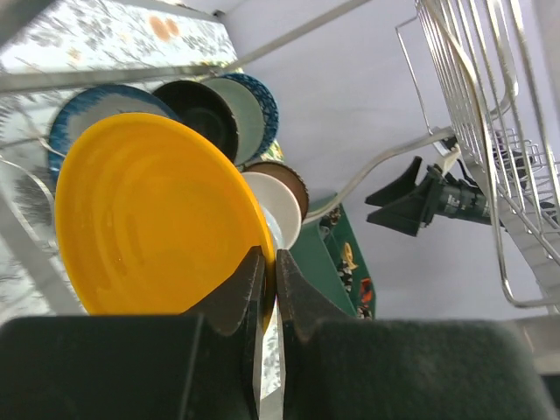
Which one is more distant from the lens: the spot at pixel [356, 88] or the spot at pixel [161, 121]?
The spot at pixel [356, 88].
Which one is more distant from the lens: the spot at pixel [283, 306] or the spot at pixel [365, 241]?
The spot at pixel [365, 241].
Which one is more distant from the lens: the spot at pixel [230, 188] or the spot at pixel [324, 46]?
The spot at pixel [324, 46].
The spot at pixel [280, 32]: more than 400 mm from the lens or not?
Yes.
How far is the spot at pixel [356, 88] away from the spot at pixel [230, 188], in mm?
682 mm.
